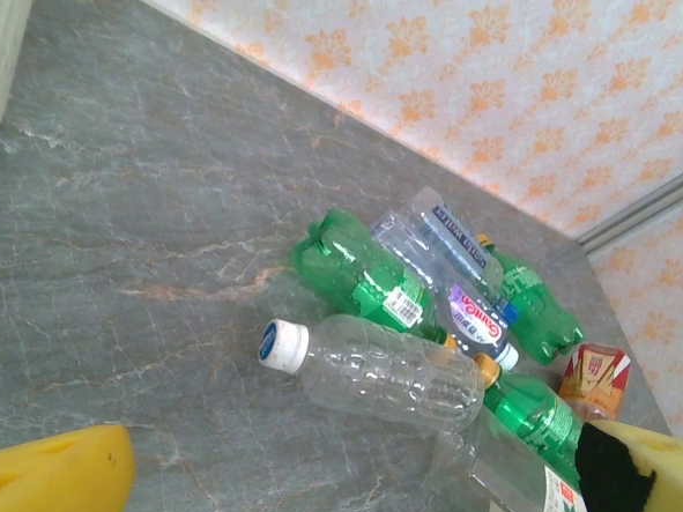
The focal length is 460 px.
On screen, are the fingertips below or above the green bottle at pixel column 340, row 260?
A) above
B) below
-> B) below
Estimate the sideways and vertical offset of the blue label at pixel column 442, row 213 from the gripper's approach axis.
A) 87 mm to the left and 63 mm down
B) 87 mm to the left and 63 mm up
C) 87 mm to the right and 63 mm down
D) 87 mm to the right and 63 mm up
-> C) 87 mm to the right and 63 mm down
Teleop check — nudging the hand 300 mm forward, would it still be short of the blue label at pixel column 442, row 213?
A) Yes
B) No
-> A) Yes
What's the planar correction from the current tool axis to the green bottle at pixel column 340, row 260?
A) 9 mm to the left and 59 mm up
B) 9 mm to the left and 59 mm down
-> B) 9 mm to the left and 59 mm down
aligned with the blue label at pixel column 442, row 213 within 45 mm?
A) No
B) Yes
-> A) No
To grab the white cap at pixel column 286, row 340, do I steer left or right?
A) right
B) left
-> B) left
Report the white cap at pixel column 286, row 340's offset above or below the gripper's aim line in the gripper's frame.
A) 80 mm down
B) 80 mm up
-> A) 80 mm down
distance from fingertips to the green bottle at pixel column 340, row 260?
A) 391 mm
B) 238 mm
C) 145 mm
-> B) 238 mm
